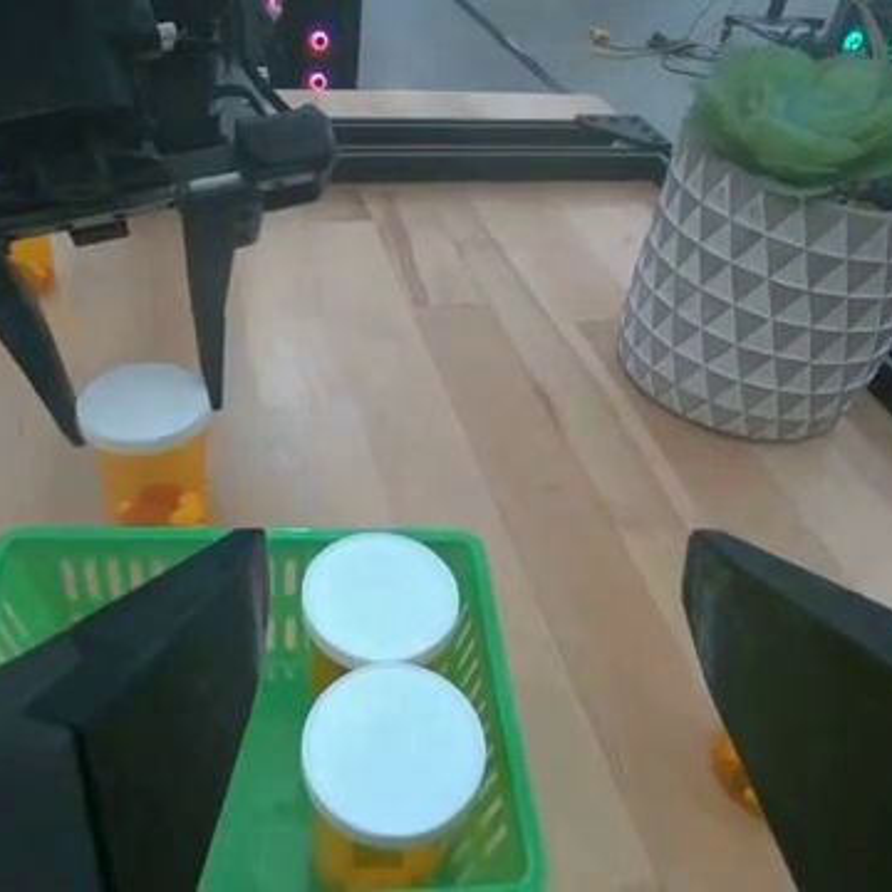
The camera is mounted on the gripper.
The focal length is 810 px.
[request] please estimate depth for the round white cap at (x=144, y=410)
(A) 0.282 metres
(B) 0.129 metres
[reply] A
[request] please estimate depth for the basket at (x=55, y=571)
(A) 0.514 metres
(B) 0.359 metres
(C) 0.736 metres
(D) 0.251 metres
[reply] D
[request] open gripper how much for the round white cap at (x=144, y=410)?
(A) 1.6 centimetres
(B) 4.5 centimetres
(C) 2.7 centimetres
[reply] B
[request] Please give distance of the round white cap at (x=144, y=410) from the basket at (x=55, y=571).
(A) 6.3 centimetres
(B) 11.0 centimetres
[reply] A
